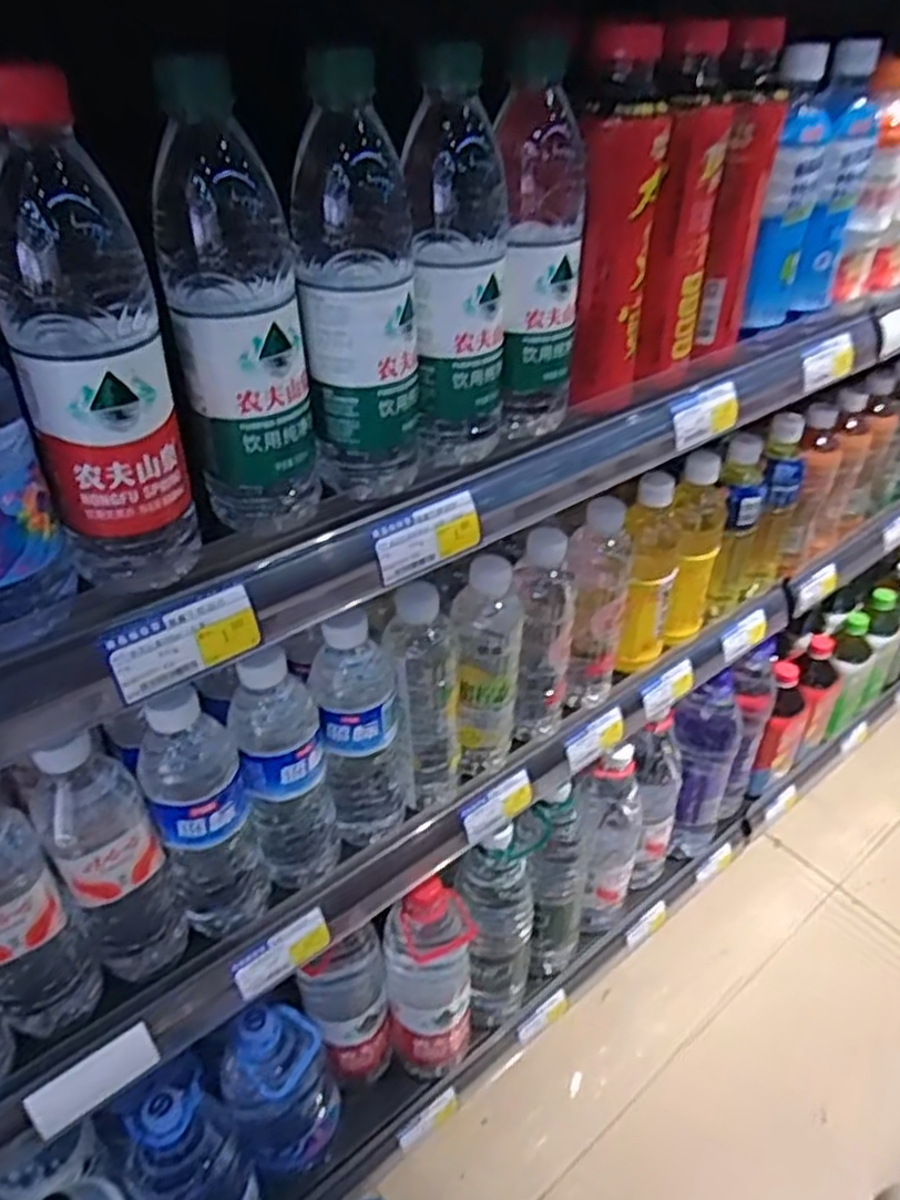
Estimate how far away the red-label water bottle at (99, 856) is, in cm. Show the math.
Edges: (59, 742), (165, 970)
Real span ≈ 16.7 cm
Span in pixels = √((165 − 59)² + (970 − 742)²) = 251 px
Focal length ≈ 810 px
Depth = focal length × real span / span in pixels = 810 × 16.7 / 251 = 53.9 cm
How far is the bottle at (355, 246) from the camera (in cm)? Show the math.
Edges: (337, 46), (369, 500)
Real span ≈ 24.8 cm
Span in pixels = √((369 − 337)² + (500 − 46)²) = 455 px
Depth = focal length × real span / span in pixels = 810 × 24.8 / 455 = 44.1 cm
